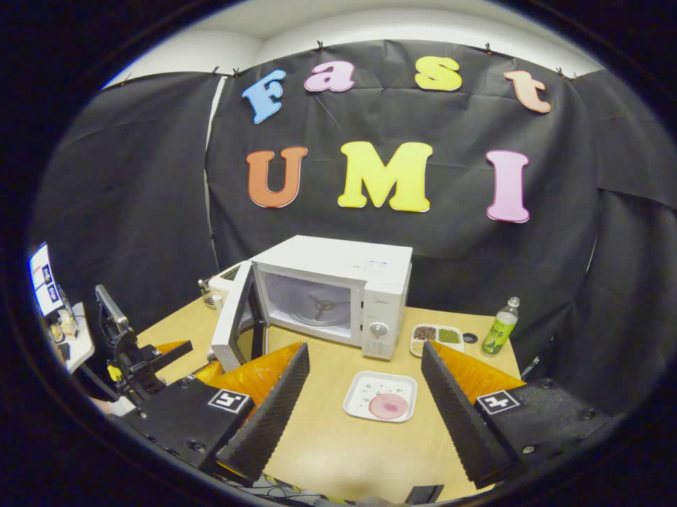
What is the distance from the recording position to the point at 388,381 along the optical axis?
452 millimetres

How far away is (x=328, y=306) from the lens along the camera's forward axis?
72.6 centimetres

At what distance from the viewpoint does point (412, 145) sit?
725 mm

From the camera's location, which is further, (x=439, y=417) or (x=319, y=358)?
(x=319, y=358)

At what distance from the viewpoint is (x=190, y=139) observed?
81.5 centimetres

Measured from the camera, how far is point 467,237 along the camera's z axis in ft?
2.383

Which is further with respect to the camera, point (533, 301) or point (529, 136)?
point (533, 301)

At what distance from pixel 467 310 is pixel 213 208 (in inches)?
54.60

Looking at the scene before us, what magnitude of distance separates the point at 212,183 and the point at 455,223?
4.033ft

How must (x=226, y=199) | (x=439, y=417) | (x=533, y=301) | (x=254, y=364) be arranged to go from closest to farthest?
(x=254, y=364) < (x=439, y=417) < (x=533, y=301) < (x=226, y=199)

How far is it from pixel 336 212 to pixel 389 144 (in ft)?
1.238

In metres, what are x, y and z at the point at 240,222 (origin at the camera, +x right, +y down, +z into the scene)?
(-0.499, -0.180, 1.056)

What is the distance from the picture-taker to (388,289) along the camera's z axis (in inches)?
17.71

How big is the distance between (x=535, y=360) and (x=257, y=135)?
1.895 m

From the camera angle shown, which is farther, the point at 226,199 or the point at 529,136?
the point at 226,199

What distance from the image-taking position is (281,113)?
82.5 cm

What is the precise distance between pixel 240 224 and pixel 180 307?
0.577 m

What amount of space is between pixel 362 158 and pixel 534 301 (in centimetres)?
96.4

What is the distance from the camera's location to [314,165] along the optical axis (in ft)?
2.812

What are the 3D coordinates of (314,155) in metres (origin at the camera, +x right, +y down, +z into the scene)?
(-0.108, -0.456, 0.843)

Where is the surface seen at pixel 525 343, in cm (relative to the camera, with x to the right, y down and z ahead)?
(85.8, 47.8, 70.2)

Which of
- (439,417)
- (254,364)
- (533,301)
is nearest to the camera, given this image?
(254,364)

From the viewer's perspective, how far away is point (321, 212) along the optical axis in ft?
2.993
